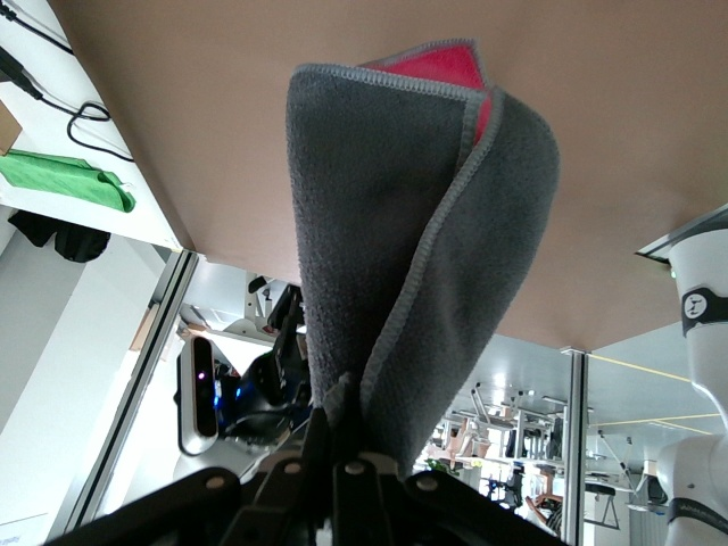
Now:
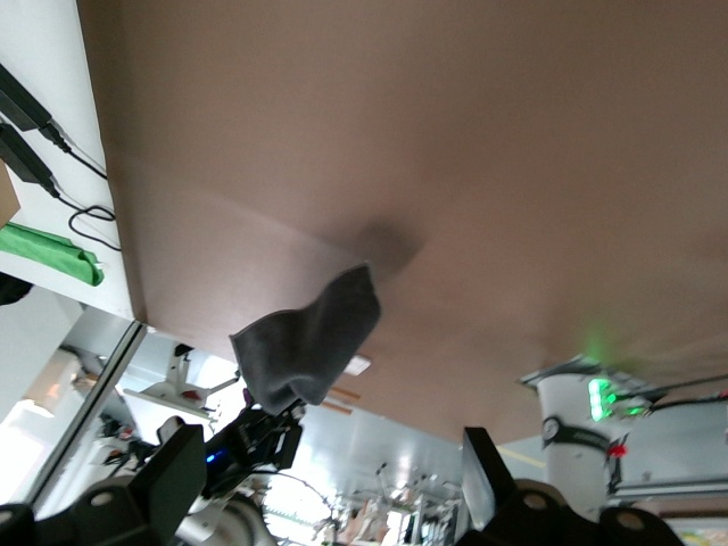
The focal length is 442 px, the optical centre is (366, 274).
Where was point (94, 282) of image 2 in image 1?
[126, 208]
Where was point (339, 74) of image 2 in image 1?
out of view
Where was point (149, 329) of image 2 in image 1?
[200, 257]
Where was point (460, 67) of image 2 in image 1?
out of view
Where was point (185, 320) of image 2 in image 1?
[231, 239]
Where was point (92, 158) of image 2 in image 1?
[45, 25]
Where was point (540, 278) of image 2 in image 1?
[681, 62]
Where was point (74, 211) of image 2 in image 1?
[67, 115]
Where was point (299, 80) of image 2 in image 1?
out of view
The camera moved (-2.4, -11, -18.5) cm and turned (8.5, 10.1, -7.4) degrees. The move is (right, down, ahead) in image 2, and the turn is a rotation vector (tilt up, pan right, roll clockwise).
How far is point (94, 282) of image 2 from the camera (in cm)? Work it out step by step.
In image 1: (126, 208)
Lens distortion: small
With the camera's turn undone = (126, 208) rotated by (-8.5, -10.1, 7.4) degrees = (27, 231)
Shift in x = 27 - 94 = -67 px
Pixels from centre = 27 - 366 = -339 px
Depth = (focal length * move right - pixels from centre * move ahead) / shift = (442 * (-2.4) - (-339) * (-18.5)) / (-67) = (-1060.8 - 6271.5) / (-67) = -7332.3 / (-67) = 109.4 cm
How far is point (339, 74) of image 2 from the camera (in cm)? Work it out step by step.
In image 1: out of view, so can't triangulate
Depth by eye: about 49.6 cm
